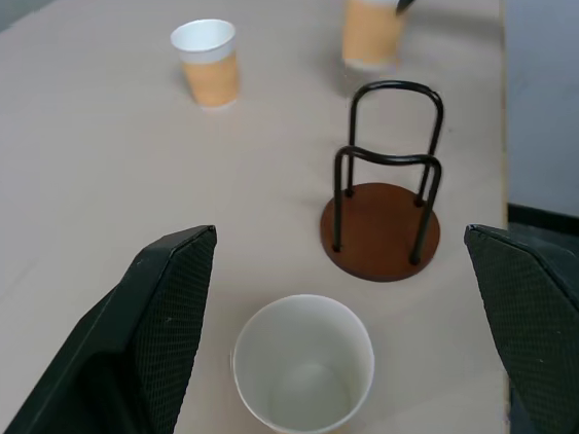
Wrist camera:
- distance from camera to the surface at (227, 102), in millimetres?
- It's 488 mm away.
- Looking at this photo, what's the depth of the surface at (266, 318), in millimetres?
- I'd estimate 232 mm.
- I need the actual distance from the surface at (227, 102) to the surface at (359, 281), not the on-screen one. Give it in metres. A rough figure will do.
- ~0.28 m
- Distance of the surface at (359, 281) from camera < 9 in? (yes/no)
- no
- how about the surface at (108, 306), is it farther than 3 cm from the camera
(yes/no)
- yes
